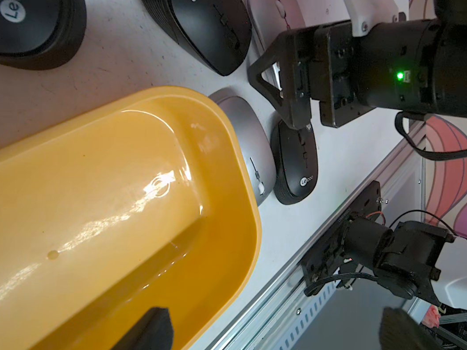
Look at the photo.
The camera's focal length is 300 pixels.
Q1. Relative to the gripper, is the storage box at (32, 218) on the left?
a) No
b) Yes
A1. b)

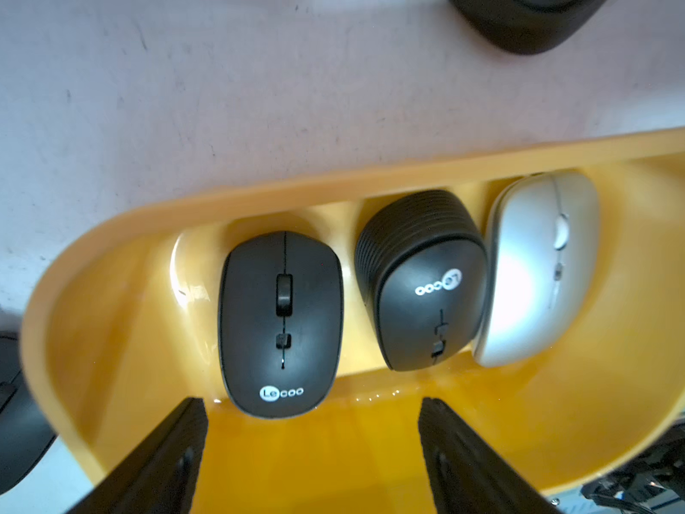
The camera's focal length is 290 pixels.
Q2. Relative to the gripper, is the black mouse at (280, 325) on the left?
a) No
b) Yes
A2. b)

